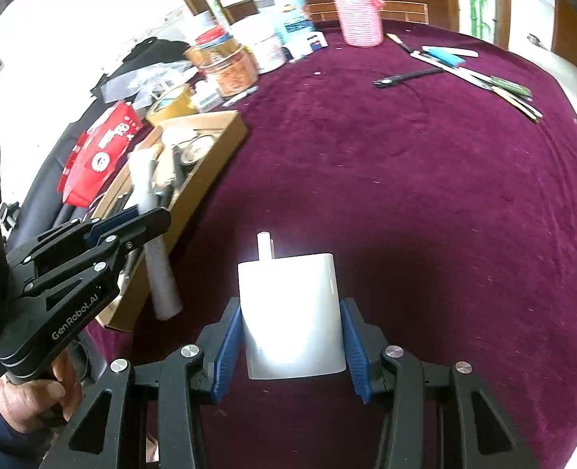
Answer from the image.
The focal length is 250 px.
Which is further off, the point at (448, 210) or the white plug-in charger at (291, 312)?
point at (448, 210)

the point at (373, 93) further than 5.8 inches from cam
yes

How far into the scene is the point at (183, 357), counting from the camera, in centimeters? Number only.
7.0

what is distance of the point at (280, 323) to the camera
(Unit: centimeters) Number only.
10.4

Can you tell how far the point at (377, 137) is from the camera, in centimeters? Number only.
25.6

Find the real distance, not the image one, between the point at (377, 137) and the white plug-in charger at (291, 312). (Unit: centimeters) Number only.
23.5

